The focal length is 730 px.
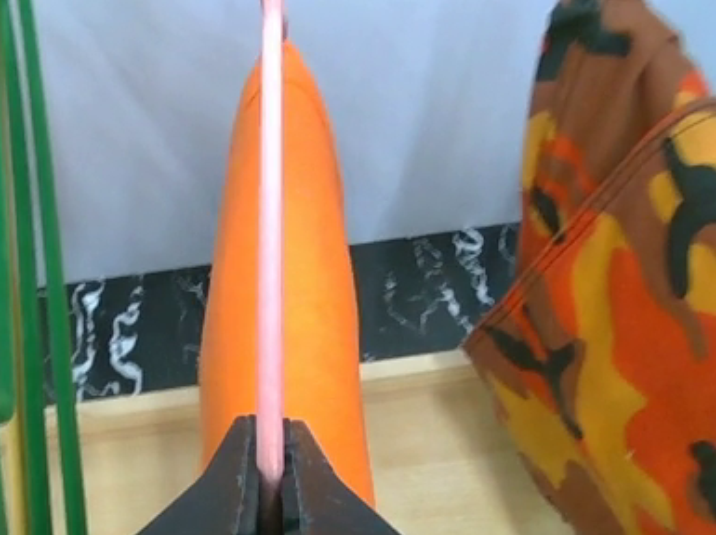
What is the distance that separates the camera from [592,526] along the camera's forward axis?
456mm

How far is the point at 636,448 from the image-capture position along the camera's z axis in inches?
15.44

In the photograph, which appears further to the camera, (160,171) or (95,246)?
(95,246)

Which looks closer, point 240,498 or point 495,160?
point 240,498

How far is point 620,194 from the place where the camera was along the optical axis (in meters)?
0.379

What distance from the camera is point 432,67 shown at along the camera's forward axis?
1.896ft

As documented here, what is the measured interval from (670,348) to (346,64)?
0.316 m

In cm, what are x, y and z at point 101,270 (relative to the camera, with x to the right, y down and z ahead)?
(-24.8, 0.2, 68.5)

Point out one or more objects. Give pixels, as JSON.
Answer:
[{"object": "trousers", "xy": [317, 279]}]

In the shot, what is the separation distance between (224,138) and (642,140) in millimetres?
328

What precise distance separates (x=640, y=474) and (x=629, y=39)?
221mm

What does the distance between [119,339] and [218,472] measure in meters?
0.585

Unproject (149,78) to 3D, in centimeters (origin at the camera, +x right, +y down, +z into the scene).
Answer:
(-14.9, -13.4, 52.0)

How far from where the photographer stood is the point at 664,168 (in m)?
0.355

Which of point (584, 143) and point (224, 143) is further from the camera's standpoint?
point (224, 143)

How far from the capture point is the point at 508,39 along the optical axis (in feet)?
1.885

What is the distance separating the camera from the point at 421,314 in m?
0.695

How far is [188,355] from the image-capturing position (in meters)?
0.649
